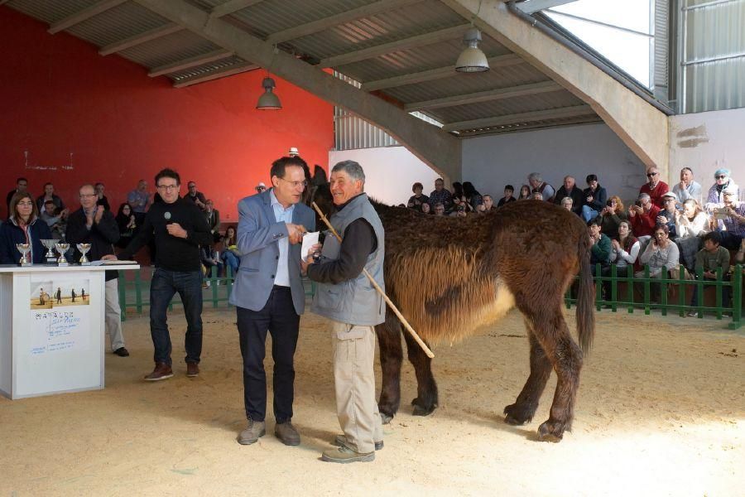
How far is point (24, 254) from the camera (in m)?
5.938
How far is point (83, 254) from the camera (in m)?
6.168
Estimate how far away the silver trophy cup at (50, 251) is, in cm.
619.9
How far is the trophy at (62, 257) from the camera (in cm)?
606.2
